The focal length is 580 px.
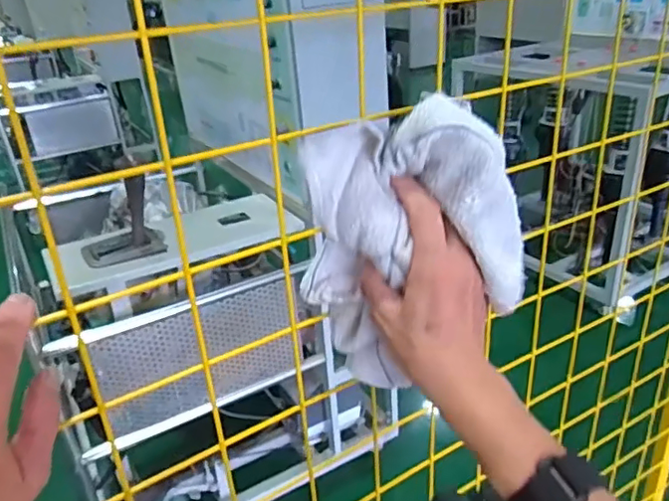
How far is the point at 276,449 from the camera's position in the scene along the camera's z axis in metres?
1.77

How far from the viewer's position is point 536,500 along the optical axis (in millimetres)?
315

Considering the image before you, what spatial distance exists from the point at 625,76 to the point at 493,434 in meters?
2.25

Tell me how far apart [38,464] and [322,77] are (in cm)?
110.9

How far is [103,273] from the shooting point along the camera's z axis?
4.113 feet

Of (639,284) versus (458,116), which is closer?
(458,116)

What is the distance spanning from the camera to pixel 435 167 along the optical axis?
372 millimetres

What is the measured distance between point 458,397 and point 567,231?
2553mm

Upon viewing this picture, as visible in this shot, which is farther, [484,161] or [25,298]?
[484,161]

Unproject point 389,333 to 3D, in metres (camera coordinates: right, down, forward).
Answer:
(0.036, 0.054, 0.377)

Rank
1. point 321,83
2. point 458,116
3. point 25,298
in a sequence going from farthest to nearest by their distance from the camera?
1. point 321,83
2. point 458,116
3. point 25,298

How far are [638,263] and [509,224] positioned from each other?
2294 millimetres

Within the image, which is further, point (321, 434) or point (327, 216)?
point (321, 434)

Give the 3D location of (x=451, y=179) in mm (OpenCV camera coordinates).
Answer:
(75, -46, 369)

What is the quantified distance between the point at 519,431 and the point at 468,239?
0.390 ft

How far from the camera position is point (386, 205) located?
372mm

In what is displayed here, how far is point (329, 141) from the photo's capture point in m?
0.36

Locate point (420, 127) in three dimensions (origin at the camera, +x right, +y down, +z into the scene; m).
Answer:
(0.053, -0.076, 0.355)

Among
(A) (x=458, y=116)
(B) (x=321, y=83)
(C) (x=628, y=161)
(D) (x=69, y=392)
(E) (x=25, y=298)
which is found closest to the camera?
(E) (x=25, y=298)

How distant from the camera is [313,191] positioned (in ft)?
1.22

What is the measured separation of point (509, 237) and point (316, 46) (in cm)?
99.4

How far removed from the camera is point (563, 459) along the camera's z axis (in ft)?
1.07

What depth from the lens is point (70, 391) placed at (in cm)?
143.2
